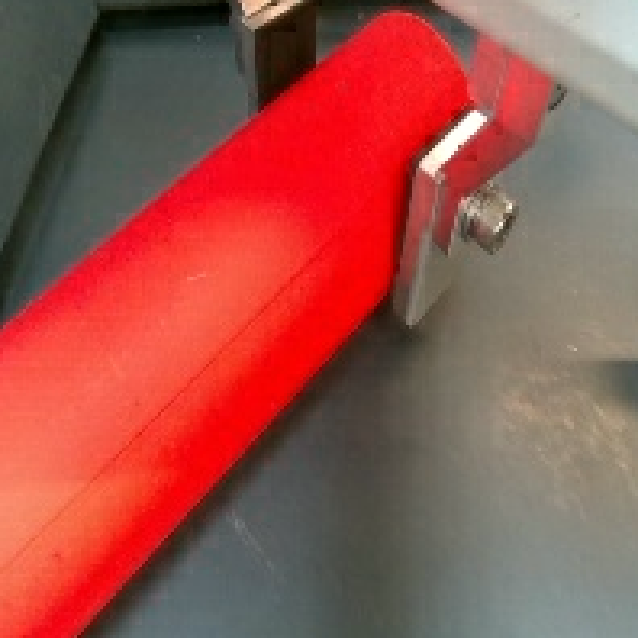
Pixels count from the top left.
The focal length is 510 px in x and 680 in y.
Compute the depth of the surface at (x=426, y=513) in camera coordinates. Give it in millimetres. Approx. 127 mm
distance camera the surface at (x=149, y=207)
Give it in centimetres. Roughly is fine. Approx. 12 cm
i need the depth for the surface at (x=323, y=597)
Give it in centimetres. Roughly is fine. Approx. 12 cm
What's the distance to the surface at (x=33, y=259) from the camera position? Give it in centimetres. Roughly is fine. Approx. 17 cm
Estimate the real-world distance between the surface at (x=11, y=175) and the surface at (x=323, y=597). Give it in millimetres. Approx. 150 mm
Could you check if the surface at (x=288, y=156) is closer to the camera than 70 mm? No
